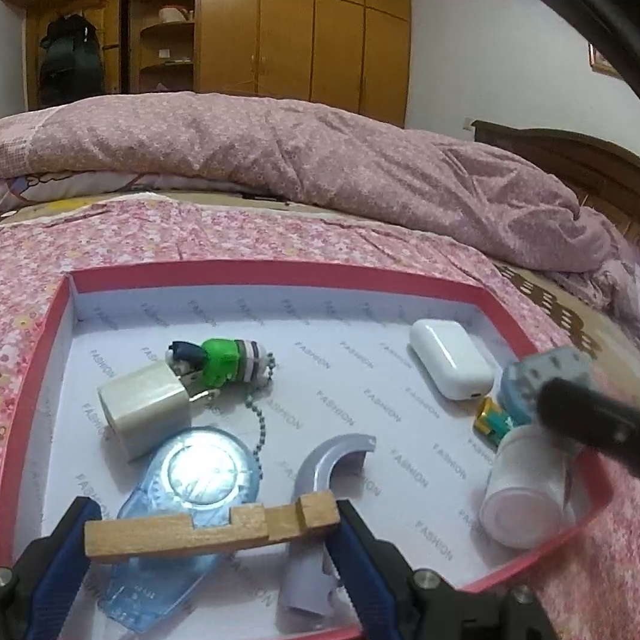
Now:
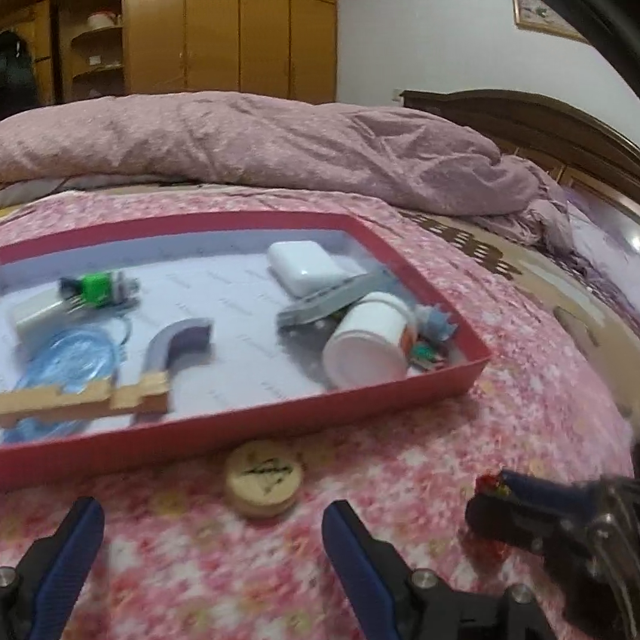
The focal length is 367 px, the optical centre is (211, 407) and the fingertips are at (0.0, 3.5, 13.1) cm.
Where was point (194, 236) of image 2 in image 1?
[322, 291]
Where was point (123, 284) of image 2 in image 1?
[258, 362]
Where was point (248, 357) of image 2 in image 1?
[403, 486]
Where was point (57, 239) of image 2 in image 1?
[154, 271]
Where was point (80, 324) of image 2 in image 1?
[201, 412]
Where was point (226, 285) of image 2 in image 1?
[368, 368]
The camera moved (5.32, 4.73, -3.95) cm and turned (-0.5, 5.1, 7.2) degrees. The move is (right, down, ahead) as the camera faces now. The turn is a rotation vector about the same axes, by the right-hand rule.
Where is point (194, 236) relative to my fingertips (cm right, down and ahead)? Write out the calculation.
Same point in image 1: (322, 291)
Lens distortion: too large to triangulate
Estimated depth ~ 24.4 cm
Right of the camera ~ -1.2 cm
Down from the camera ~ -12.3 cm
From the fingertips = (right, down, depth) - fingertips = (-1.2, -12.3, 24.4) - (0.0, 3.5, 13.1) = (-1.2, -15.8, 11.3) cm
Between the fingers? no
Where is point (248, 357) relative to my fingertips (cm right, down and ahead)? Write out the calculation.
Same point in image 1: (403, 486)
Lens distortion: too large to triangulate
Estimated depth ~ 18.5 cm
Right of the camera = (x - centre x) * depth / focal length = (248 - 211) * 18.5 / 367 = 1.9 cm
Down from the camera = (y - centre y) * depth / focal length = (357 - 407) * 18.5 / 367 = -2.5 cm
From the fingertips = (right, down, depth) - fingertips = (1.9, -2.5, 18.5) - (0.0, 3.5, 13.1) = (1.9, -6.0, 5.4) cm
Between the fingers? no
